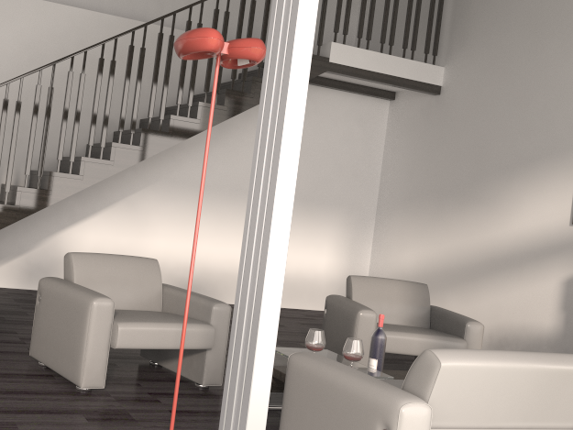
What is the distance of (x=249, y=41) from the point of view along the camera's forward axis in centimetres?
312

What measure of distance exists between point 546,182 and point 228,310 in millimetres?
4118

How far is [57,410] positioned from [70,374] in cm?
49

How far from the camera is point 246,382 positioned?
2.06 m

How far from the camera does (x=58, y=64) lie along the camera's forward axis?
831cm

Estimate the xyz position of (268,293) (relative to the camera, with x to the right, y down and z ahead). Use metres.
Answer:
(-0.05, 0.20, 2.04)

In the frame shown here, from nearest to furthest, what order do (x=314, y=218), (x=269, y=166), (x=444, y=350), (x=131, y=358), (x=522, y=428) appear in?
(x=269, y=166) → (x=444, y=350) → (x=522, y=428) → (x=131, y=358) → (x=314, y=218)

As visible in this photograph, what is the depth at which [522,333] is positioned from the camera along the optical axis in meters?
7.93

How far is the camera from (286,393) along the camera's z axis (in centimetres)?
352

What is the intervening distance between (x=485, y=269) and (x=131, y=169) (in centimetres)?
386

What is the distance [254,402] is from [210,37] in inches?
59.6

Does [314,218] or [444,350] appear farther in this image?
[314,218]

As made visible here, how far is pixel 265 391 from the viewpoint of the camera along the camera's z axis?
205 cm

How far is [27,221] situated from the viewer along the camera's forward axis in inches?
326

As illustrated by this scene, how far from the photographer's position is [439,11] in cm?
933

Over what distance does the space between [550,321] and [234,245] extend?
3.53m

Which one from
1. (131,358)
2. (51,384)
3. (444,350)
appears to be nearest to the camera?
(444,350)

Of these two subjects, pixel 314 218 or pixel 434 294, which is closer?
pixel 434 294

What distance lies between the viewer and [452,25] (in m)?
9.33

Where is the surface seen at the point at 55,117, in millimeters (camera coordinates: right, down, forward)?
(-2419, -1017, 8339)

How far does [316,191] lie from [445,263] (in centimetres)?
179

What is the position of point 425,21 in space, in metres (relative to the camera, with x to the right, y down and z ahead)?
(1.66, -2.31, 9.78)
